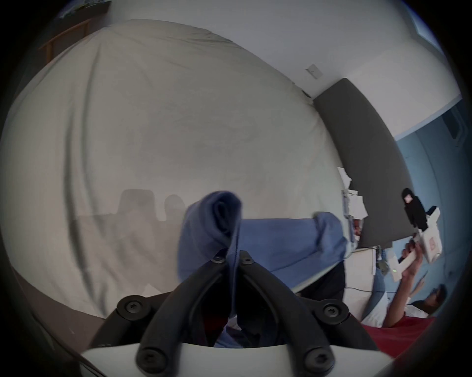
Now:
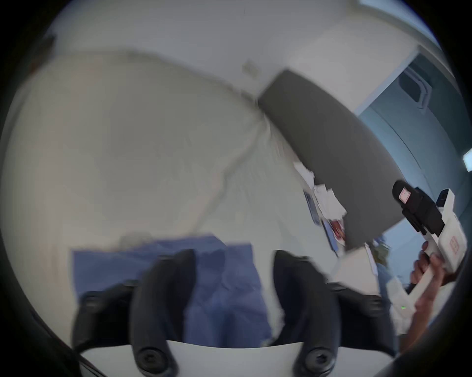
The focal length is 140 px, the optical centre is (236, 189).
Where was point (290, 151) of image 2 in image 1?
[335, 154]
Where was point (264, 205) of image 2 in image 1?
[321, 195]
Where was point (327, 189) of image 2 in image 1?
[358, 195]
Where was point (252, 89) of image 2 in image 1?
[311, 90]
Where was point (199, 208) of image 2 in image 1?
[295, 188]
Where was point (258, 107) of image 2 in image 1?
[314, 107]
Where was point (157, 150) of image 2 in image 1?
[271, 143]
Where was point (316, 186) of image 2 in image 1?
[350, 190]
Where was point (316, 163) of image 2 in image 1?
[354, 171]
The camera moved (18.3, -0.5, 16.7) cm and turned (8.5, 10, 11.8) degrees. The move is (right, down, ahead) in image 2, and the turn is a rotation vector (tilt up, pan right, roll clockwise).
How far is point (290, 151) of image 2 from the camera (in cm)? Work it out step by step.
In image 1: (335, 154)
Lens distortion: too large to triangulate
Depth ≈ 90.3 cm
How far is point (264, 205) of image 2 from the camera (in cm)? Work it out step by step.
In image 1: (321, 195)
Lens distortion: too large to triangulate
Depth ≈ 38.7 cm
